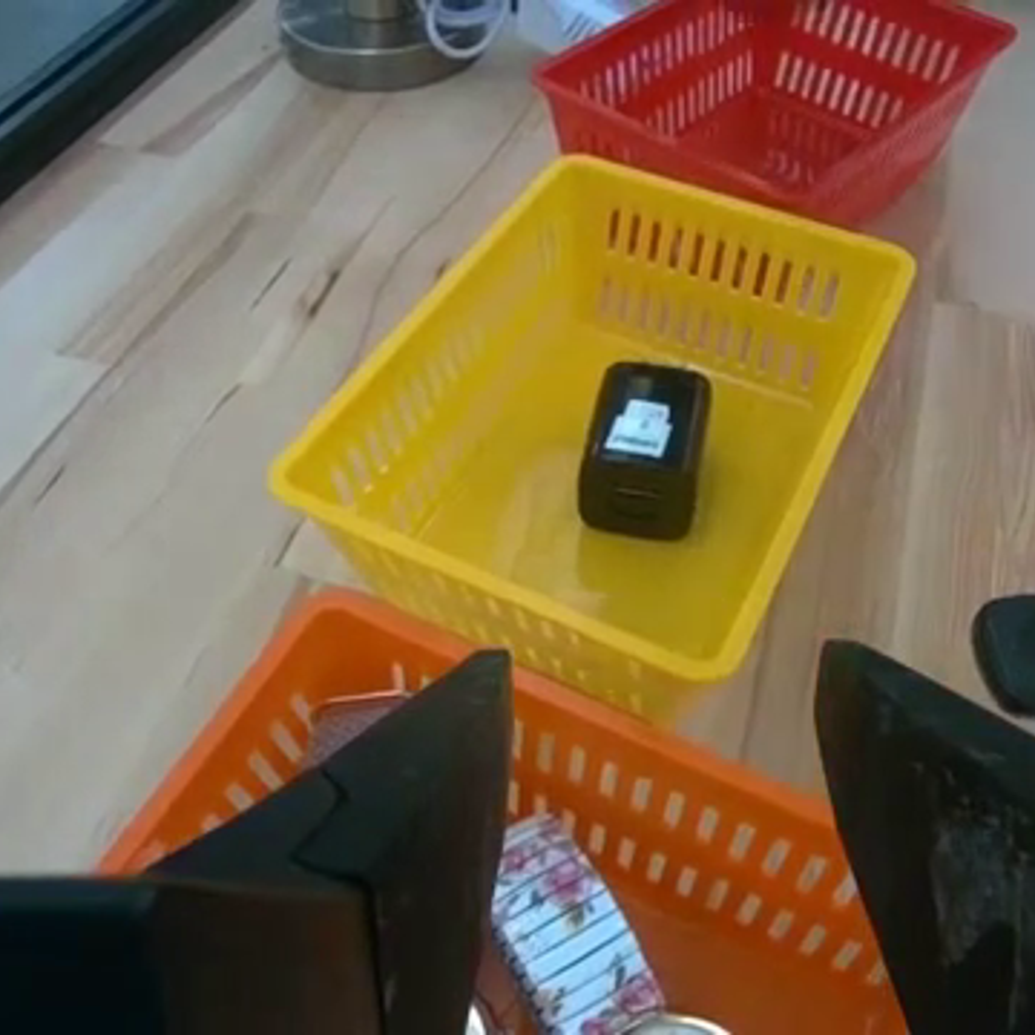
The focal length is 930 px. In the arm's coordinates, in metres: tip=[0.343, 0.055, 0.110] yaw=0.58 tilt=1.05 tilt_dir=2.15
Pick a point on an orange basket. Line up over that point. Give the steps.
Orange basket: at (613, 806)
Going straight down, the gripper lands at: (640, 966)
Offset right in the image ≈ -0.007 m
Offset up in the image ≈ 0.022 m
Image right, in the arm's axes = (cos(yaw), sin(yaw)) = (cos(0.58), sin(0.58)) = (0.836, 0.548)
Image up, in the arm's axes = (-sin(yaw), cos(yaw)) = (-0.548, 0.836)
Move = offset right · image right + offset up · image up = -0.007 · (0.836, 0.548) + 0.022 · (-0.548, 0.836) = (-0.018, 0.015) m
New position = tip + move = (0.343, 0.055) + (-0.018, 0.015) = (0.325, 0.070) m
Length of the move = √((-0.018)² + 0.015²) = 0.023 m
Lined up already (within 0.02 m)? 0.023 ≥ 0.02, so no
